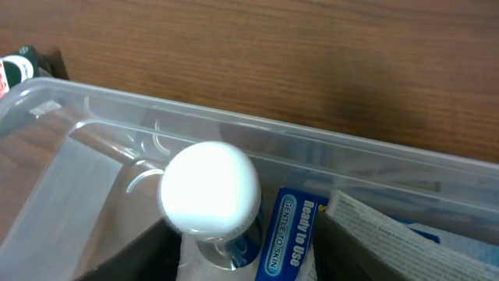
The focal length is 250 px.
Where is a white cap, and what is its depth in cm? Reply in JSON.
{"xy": [210, 198], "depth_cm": 6.7}
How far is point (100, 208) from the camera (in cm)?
17.9
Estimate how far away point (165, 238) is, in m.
0.076
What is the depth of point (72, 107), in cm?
12.3
